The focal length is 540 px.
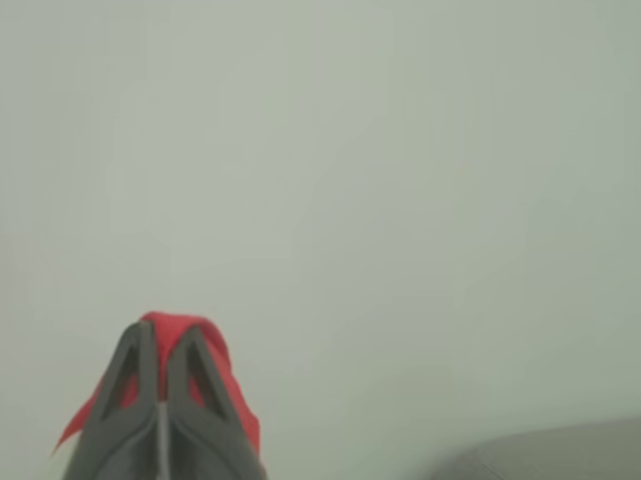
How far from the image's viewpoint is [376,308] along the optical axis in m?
0.67

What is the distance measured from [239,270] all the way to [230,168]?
0.11m

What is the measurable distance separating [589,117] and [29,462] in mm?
774

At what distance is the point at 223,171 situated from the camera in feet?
1.78

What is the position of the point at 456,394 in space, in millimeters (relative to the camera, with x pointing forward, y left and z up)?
(772, -173, -204)

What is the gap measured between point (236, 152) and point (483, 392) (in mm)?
485

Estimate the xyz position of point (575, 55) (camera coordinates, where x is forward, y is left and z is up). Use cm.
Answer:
(73.8, -29.2, 21.7)

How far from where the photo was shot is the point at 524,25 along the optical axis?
68.9cm

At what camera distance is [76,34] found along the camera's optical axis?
0.44 m

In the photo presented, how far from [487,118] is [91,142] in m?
0.45

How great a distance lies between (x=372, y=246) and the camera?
652 millimetres

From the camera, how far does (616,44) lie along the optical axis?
76.7 cm

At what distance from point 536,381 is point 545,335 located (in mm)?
67

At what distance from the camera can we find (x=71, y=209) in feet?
1.54

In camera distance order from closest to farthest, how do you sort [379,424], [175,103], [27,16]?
[27,16]
[175,103]
[379,424]

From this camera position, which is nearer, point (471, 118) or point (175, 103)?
point (175, 103)

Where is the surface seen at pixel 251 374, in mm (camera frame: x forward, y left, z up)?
(607, 75, -152)

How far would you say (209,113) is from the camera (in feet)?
1.71

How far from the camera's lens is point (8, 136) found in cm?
42.8

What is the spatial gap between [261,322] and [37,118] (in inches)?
12.42

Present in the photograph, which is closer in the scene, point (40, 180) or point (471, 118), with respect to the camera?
point (40, 180)

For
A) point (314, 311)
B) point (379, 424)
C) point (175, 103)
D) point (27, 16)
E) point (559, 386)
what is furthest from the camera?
point (559, 386)

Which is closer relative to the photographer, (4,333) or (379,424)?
(4,333)
